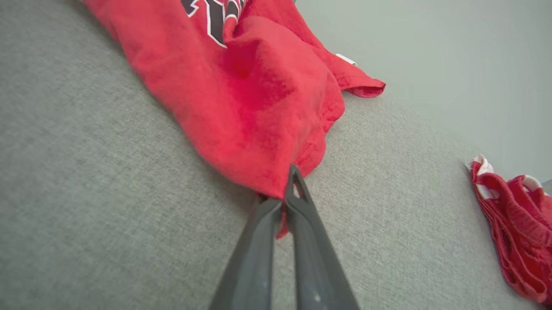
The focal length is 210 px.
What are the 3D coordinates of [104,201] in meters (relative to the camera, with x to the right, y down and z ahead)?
(-0.083, 0.023, 0.101)

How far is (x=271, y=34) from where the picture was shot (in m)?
0.15

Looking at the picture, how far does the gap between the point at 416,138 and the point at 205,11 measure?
26.3 cm

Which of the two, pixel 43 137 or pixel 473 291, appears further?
pixel 473 291

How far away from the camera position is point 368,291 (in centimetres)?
12.4

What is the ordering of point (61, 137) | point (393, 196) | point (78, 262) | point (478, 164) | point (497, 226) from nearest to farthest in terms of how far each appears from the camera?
1. point (78, 262)
2. point (61, 137)
3. point (393, 196)
4. point (497, 226)
5. point (478, 164)

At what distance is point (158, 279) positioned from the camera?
9.4 centimetres

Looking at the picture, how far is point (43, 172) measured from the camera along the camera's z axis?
0.10 m

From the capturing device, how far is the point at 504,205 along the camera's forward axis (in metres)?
0.20

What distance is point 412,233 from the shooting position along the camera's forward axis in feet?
0.53

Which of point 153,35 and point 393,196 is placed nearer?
point 153,35

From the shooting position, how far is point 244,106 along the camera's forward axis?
134 millimetres

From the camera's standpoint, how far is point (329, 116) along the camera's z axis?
0.17 metres

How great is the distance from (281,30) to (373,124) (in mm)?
136

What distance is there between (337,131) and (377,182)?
0.06 m

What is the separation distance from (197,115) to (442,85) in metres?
0.67

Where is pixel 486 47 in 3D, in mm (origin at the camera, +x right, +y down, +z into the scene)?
(503, -256, 481)

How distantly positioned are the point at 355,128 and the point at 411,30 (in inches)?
18.84

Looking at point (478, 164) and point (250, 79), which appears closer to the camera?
point (250, 79)

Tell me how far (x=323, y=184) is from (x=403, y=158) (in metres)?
0.11

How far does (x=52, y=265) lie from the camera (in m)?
0.08

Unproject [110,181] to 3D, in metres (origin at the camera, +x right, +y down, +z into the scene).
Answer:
(-0.084, 0.014, 0.106)

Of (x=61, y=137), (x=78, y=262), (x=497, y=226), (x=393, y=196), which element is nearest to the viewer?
(x=78, y=262)
